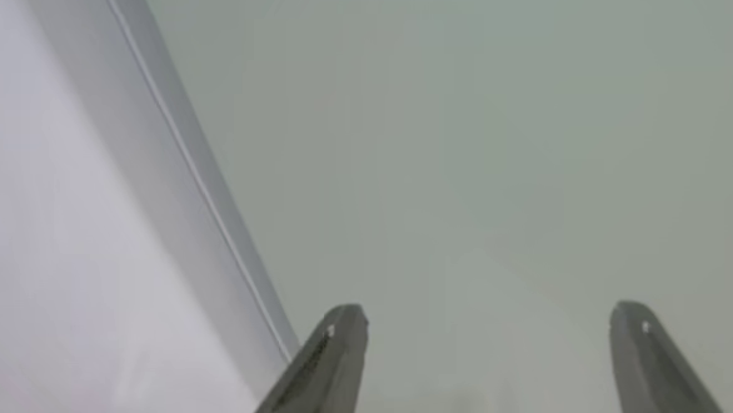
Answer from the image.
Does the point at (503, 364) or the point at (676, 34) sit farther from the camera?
point at (503, 364)
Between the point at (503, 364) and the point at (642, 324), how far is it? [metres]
0.287
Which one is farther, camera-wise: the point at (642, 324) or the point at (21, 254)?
point at (21, 254)
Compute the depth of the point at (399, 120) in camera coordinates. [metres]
0.278
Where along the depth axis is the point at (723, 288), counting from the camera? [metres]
0.317
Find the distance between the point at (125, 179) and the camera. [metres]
0.293
